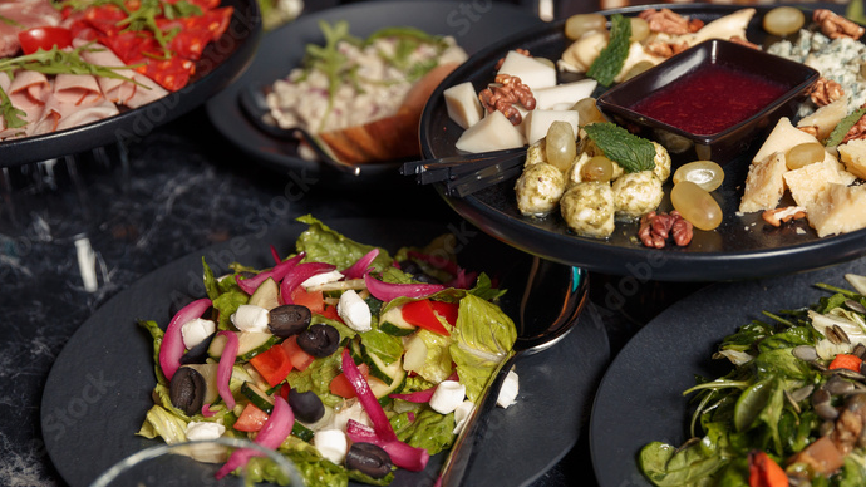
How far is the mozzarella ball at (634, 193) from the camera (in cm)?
73.7
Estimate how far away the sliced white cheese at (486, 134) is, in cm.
79.2
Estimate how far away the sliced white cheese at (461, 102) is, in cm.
81.8
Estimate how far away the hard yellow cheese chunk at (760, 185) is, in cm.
74.7
